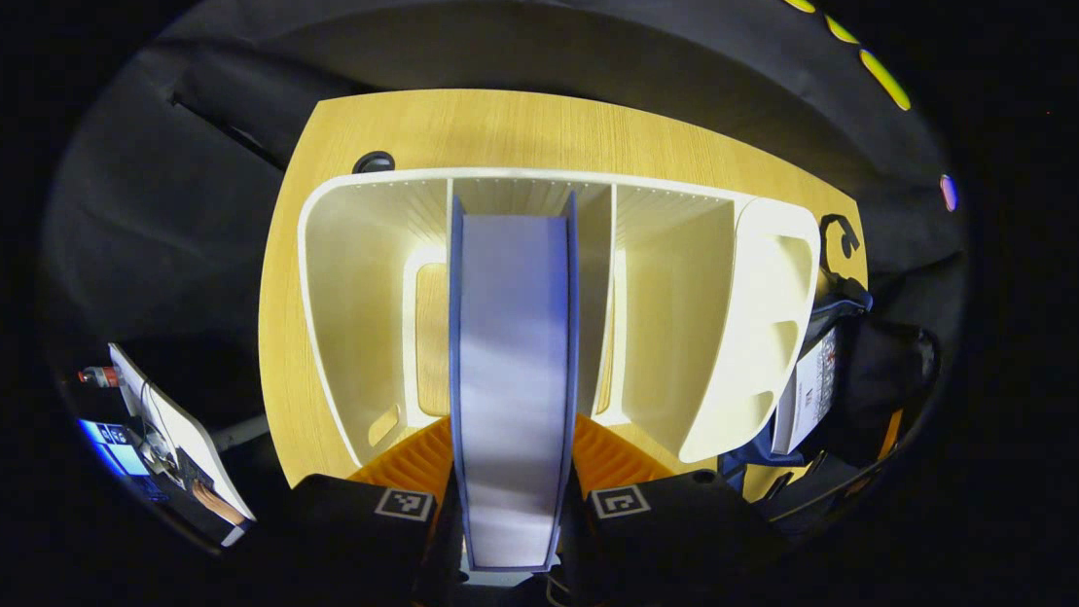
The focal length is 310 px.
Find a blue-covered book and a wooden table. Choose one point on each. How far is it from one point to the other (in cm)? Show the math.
Blue-covered book: pixel (514, 368), depth ≈ 10.2 cm
Wooden table: pixel (478, 124), depth ≈ 34.5 cm
Gap in the image plane ≈ 26.9 cm
Depth gap = 34.5 - 10.2 = 24.3 cm
Total distance = sqrt(gap in the image plane^2 + depth gap^2) = sqrt(26.9^2 + 24.3^2) = 36.3 cm
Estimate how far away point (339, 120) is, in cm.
34.0
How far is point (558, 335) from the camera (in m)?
0.10
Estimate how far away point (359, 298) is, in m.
0.21
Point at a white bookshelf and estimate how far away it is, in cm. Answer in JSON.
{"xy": [361, 319], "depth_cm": 21.2}
